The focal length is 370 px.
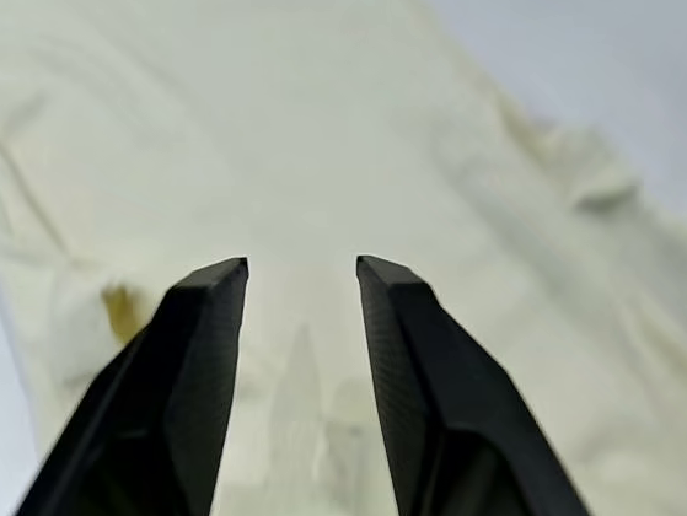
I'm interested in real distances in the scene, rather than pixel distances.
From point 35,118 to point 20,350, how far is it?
130 millimetres

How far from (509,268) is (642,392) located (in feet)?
0.263

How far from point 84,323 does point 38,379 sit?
0.081 feet

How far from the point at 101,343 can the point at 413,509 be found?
137 millimetres

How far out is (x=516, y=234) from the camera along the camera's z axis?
21.9 cm

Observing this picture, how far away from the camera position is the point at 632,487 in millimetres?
155

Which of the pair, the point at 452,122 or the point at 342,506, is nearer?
the point at 342,506

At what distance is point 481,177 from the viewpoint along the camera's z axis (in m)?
0.235

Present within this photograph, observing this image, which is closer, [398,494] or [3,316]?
[398,494]

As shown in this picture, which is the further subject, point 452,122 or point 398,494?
point 452,122

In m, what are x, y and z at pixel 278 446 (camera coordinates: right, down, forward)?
(-0.025, 0.072, 0.140)

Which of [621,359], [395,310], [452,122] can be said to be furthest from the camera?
[452,122]

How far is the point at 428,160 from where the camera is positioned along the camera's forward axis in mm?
234

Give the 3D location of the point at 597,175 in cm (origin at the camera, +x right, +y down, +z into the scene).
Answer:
(16.6, -5.4, 25.1)

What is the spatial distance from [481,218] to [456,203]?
0.054ft

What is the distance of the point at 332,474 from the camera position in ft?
0.456

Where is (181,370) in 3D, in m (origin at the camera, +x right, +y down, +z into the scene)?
(-0.025, 0.018, 0.057)

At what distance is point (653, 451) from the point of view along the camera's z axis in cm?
16.4

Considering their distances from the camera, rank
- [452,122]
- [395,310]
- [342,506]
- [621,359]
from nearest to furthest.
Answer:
[395,310] → [342,506] → [621,359] → [452,122]

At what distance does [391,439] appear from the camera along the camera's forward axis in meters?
0.070

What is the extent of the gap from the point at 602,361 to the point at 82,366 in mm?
230

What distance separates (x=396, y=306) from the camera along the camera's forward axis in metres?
0.068

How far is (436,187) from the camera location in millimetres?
225
